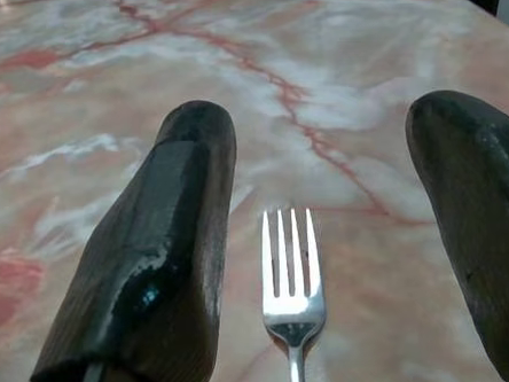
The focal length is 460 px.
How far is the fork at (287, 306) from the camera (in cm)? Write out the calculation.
Real span ≈ 2.3 cm
Edges: (262, 307), (324, 305)
Span in pixels = sqrt((324 - 262)^2 + (307 - 305)^2) = 62 px
Distance from the camera = focal length * real span / span in pixels = 460 * 2.3 / 62 = 17.1 cm
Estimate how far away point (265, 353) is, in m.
0.163
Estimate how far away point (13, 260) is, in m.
0.216
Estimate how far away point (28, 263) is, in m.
0.215
